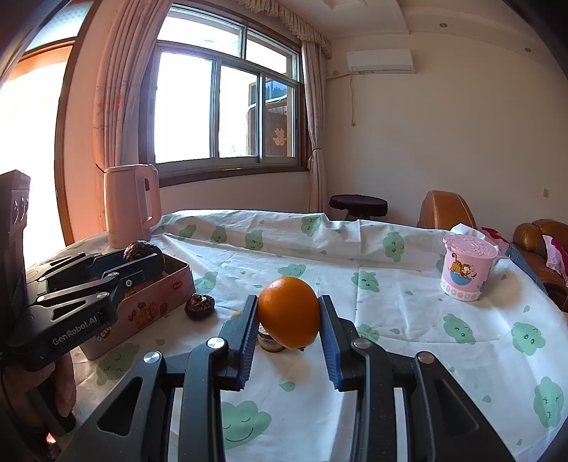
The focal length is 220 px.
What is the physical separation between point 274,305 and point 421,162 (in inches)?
97.09

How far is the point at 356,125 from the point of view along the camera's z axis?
2.176 metres

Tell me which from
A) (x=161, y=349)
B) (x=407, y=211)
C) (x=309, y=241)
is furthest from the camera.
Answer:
(x=407, y=211)

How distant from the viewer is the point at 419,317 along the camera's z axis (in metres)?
0.238

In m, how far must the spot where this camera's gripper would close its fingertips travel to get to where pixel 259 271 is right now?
0.244

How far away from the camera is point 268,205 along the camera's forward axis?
1996 millimetres

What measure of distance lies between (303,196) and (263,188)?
2.136ft

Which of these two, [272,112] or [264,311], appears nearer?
[264,311]

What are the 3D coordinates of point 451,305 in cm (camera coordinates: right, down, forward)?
(25.0, 9.2, 25.2)

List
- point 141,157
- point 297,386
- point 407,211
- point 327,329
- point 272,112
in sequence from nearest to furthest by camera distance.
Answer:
point 327,329
point 297,386
point 141,157
point 272,112
point 407,211

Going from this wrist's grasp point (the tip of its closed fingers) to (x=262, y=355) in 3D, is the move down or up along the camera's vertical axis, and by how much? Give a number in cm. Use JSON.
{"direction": "down", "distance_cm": 7.6}

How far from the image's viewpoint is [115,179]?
40.6cm

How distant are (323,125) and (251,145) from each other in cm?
96.7

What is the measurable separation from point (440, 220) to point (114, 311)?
1.340 metres

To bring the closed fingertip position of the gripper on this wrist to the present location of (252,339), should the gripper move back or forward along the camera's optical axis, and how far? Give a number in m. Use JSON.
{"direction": "back", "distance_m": 0.037}

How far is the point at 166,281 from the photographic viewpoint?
0.820 feet

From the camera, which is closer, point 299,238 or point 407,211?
point 299,238

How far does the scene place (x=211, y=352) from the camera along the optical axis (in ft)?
0.234

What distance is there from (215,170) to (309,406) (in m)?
1.574

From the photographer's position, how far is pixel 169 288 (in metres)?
0.254

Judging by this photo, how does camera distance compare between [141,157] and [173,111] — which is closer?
[141,157]

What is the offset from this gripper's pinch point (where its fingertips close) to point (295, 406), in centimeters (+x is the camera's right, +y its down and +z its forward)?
(0.6, 9.6, 1.5)

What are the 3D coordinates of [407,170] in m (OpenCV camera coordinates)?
(1.308, -0.812, 2.011)

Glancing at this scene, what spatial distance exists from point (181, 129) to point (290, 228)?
1325mm

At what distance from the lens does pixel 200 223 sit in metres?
0.515

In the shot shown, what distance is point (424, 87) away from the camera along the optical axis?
1.539m

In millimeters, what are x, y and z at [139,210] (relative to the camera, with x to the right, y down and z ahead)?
(-385, -91, 473)
